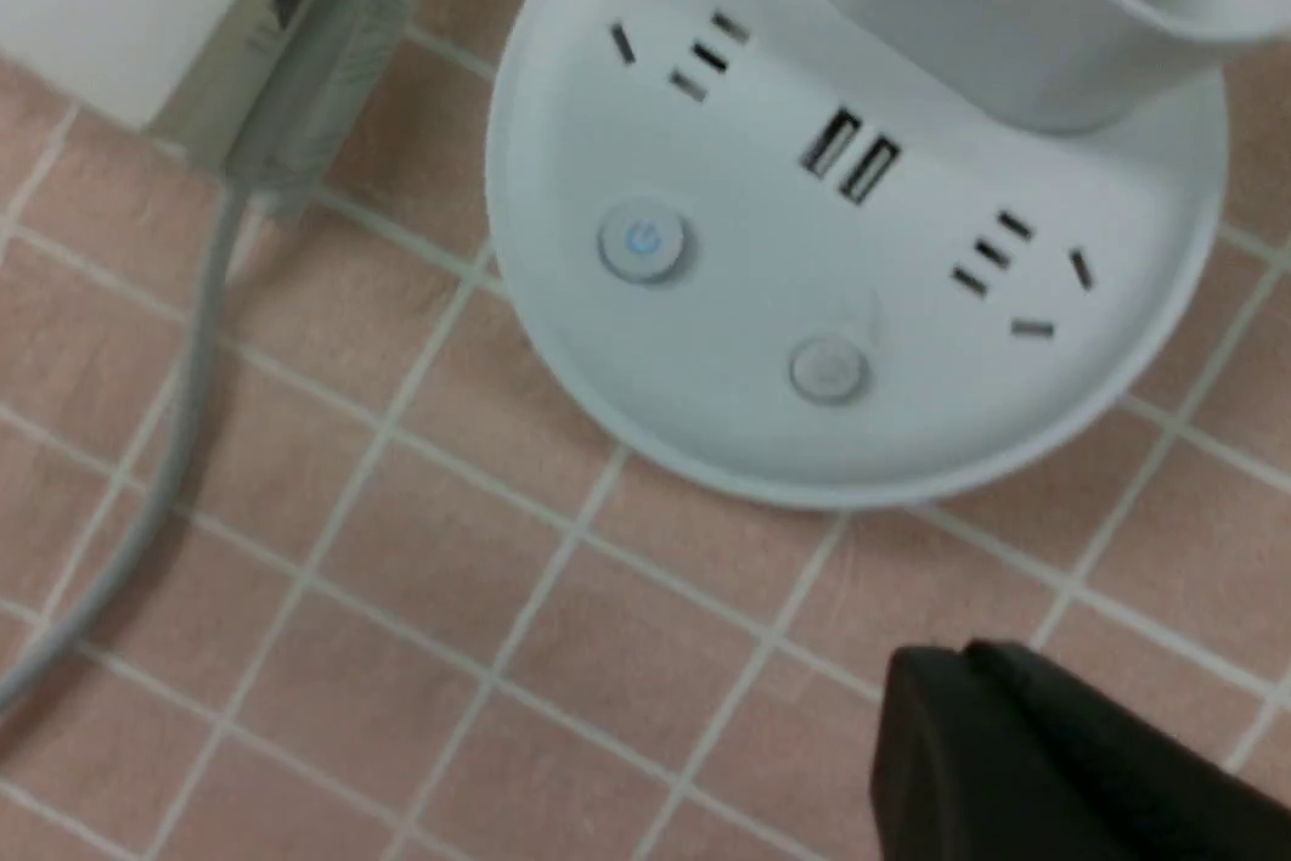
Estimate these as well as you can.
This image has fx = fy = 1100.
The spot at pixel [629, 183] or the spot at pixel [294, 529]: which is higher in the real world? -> the spot at pixel [629, 183]
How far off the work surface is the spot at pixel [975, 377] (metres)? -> 0.030 metres
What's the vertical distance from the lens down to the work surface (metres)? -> 0.238 metres
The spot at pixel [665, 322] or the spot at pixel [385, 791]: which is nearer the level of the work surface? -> the spot at pixel [385, 791]
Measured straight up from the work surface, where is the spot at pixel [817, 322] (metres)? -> 0.030 metres
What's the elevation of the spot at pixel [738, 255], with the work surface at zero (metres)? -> 0.030 metres
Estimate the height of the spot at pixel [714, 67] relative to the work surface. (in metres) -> 0.030 metres
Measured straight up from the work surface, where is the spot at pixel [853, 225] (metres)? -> 0.030 metres
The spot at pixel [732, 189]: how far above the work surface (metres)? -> 0.030 metres
